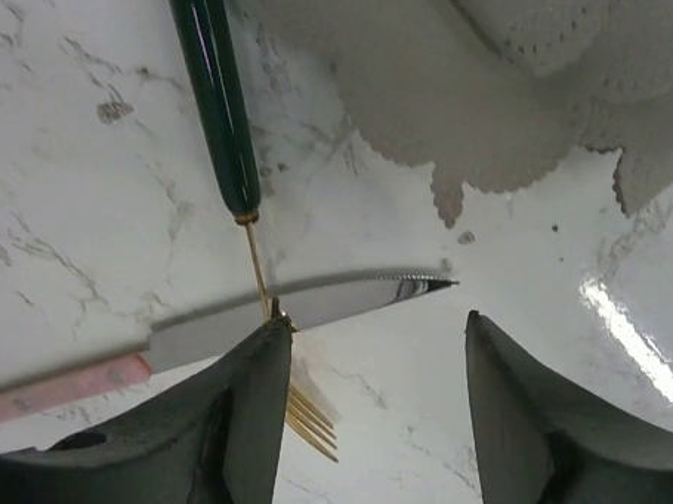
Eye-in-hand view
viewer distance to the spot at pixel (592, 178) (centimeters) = 16
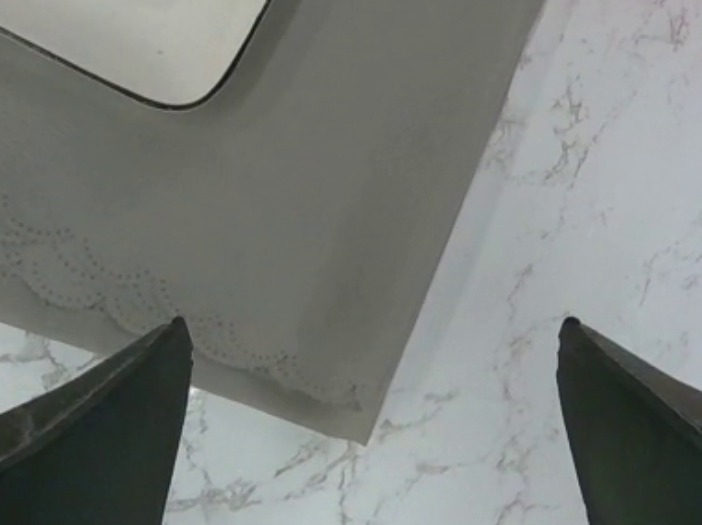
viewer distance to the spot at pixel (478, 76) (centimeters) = 33
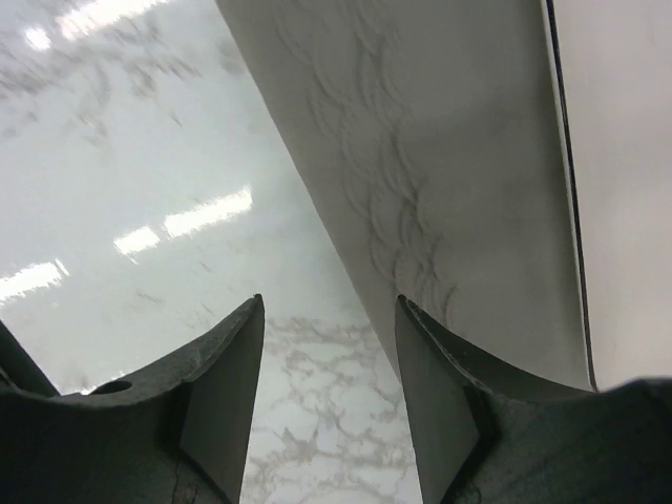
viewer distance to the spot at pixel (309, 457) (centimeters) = 27
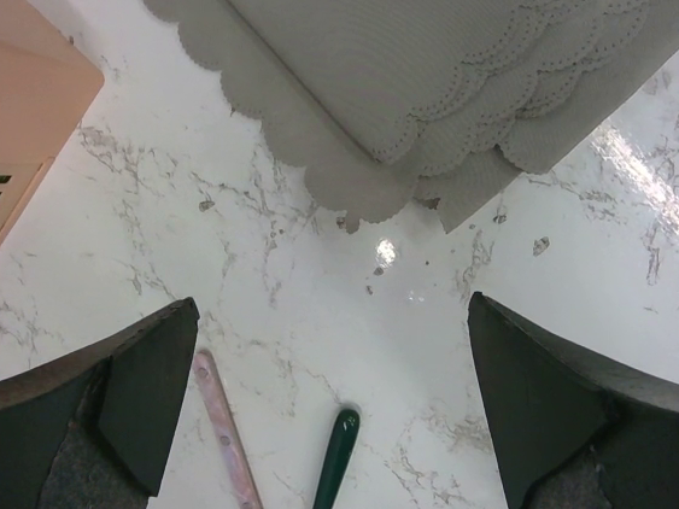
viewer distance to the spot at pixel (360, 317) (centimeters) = 27
